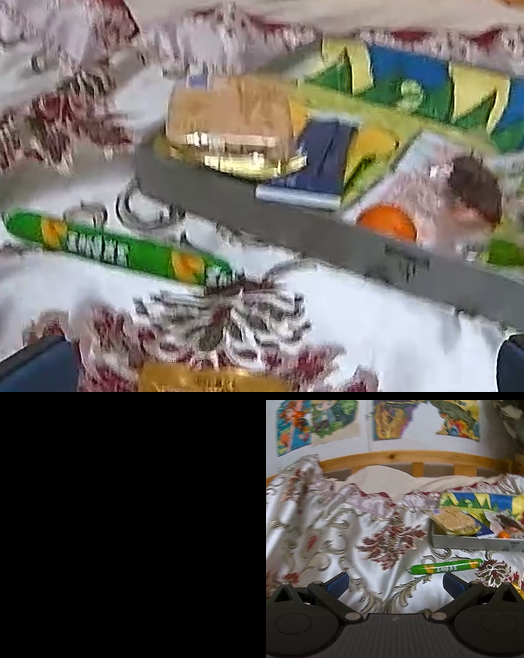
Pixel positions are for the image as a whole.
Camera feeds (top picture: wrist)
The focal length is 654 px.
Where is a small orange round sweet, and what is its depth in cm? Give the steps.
Location: (389, 221)
Edges: (361, 212), (415, 228)
Span in pixels = √((415 - 361)² + (228 - 212)²) = 56 px
Actual span ≈ 3.0 cm
Distance from the camera = focal length × actual span / span in pixels = 654 × 3.0 / 56 = 35.0 cm
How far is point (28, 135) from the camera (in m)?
0.412
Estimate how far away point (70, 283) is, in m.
0.296
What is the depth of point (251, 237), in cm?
37.0
